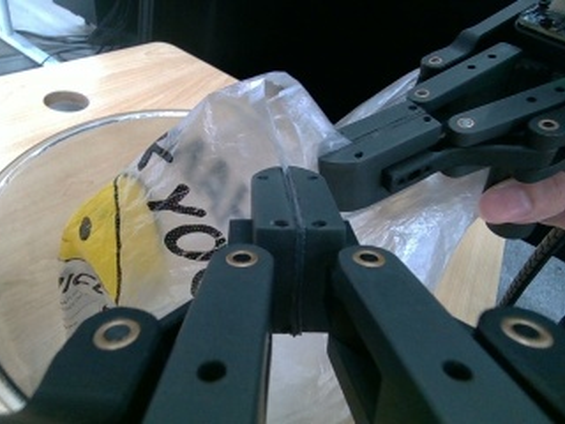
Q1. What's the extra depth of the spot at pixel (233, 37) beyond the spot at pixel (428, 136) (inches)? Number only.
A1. 52.2

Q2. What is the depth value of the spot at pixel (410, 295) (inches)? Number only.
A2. 2.6

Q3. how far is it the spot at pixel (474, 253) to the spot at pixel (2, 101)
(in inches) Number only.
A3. 22.0

